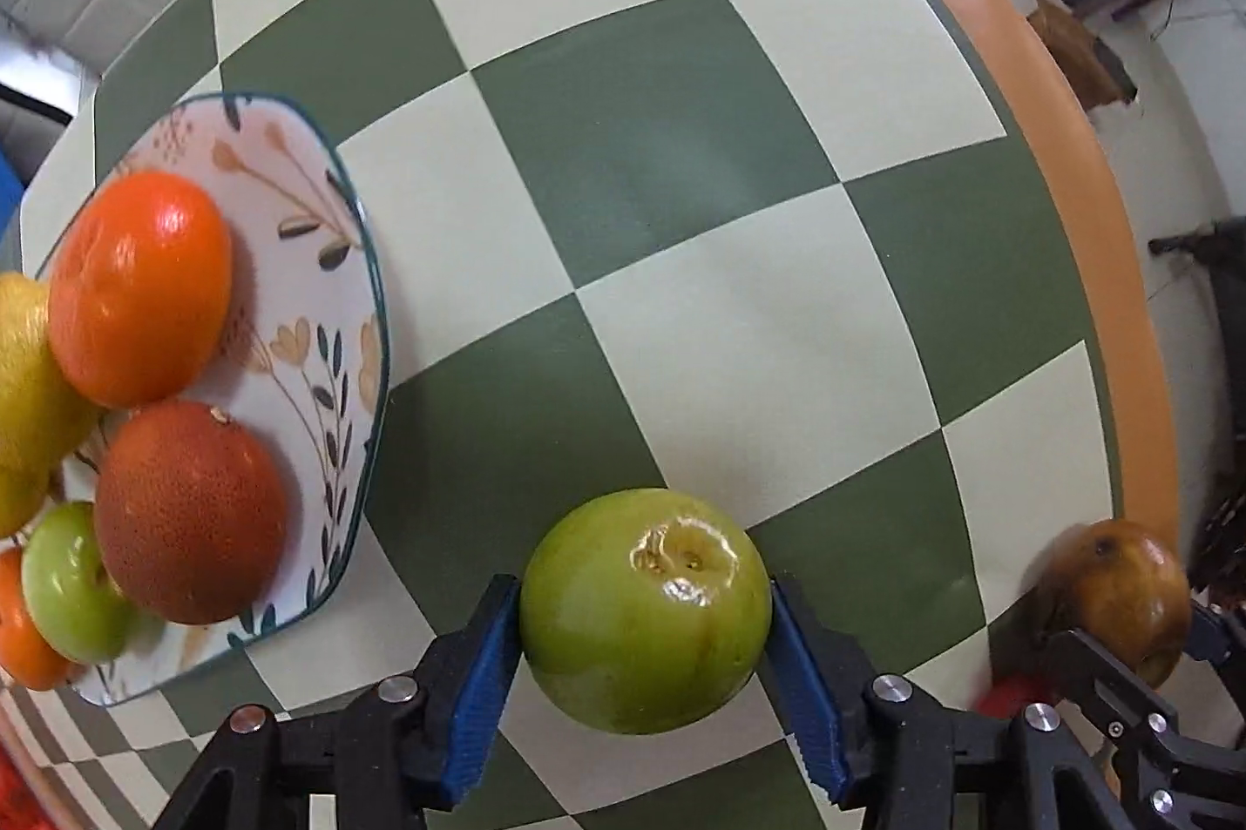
Gust hitting the fruit plate at <299, 367> on its centre-facing side: would it move left or right in the photo?

left

Measuring sideways from the fruit plate at <299, 367>, which edge of the frame, left or right, could a ruler reach only in the longest distance?

right

